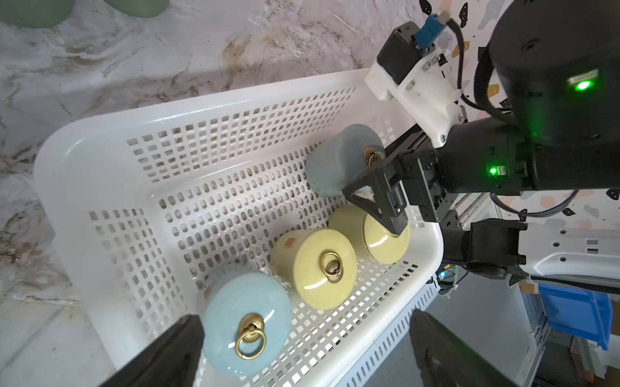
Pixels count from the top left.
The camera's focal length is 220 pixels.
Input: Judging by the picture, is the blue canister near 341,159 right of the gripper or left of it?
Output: right
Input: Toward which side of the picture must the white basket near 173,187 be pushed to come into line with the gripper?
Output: right
